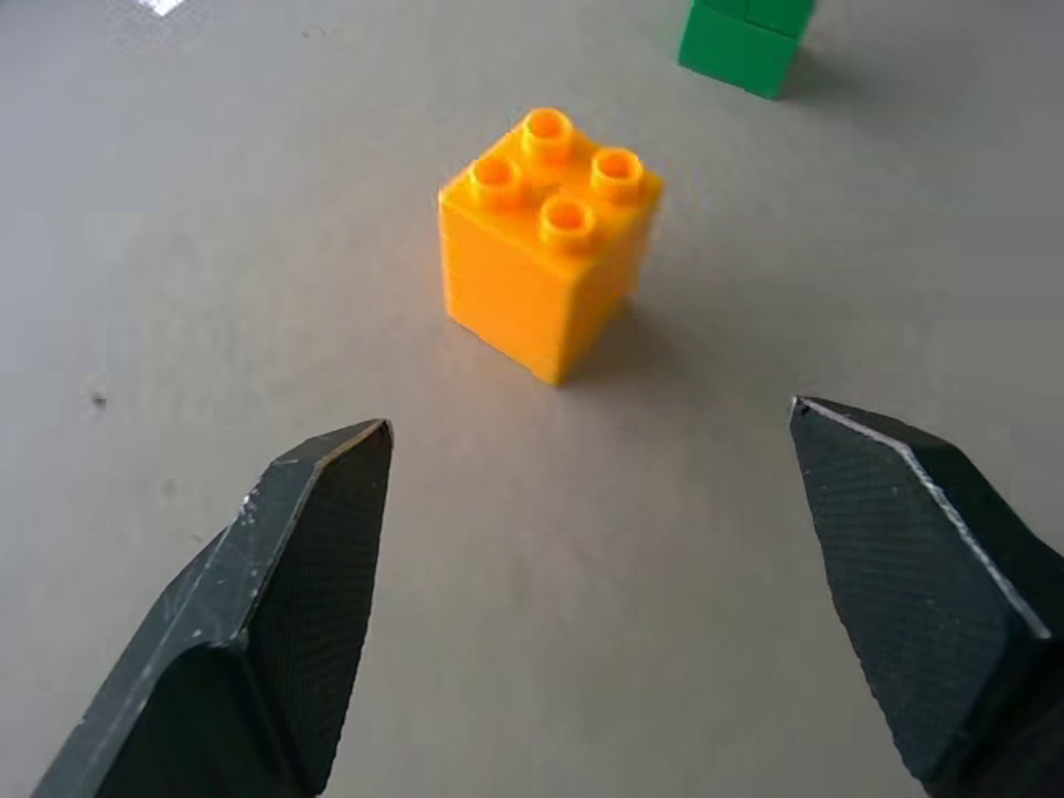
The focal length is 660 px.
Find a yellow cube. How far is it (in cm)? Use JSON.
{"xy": [544, 223], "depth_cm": 11.8}
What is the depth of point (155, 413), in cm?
13.8
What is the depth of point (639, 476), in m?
0.135
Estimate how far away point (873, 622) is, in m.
0.078
